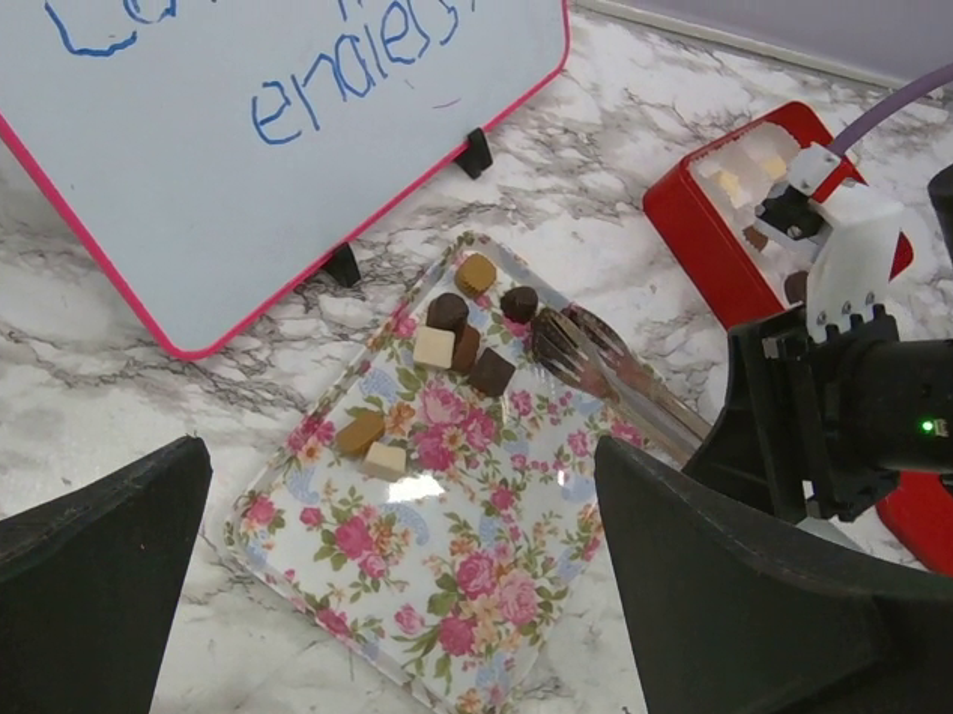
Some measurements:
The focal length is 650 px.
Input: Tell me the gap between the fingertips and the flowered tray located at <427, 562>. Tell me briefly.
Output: Close to 300 mm.
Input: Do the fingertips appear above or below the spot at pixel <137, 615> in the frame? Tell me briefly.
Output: In the frame, the fingertips are above the spot at pixel <137, 615>.
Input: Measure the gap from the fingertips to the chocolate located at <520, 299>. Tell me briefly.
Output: Looks like 357 mm.
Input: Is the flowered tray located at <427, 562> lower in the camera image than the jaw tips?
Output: Yes.
